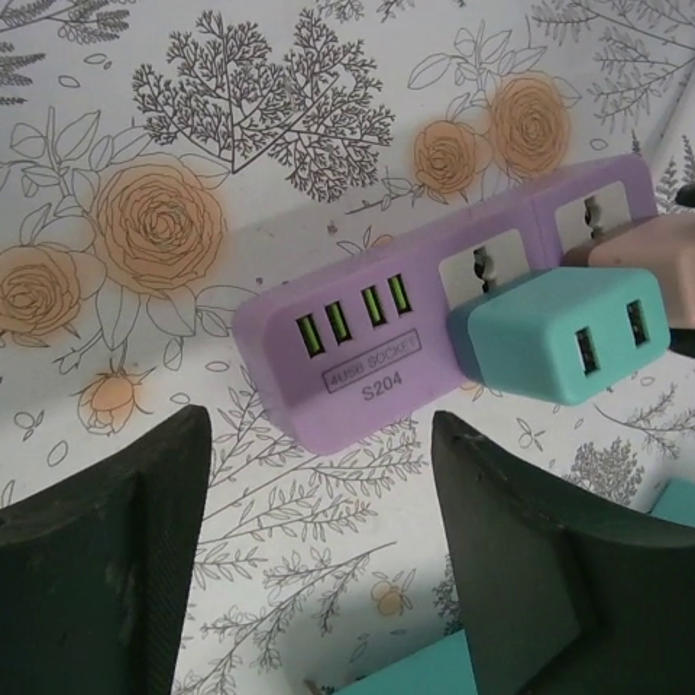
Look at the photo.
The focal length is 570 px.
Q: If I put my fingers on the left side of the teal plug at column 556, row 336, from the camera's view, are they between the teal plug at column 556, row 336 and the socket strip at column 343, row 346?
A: yes
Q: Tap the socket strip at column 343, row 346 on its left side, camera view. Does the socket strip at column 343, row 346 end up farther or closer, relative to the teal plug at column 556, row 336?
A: closer
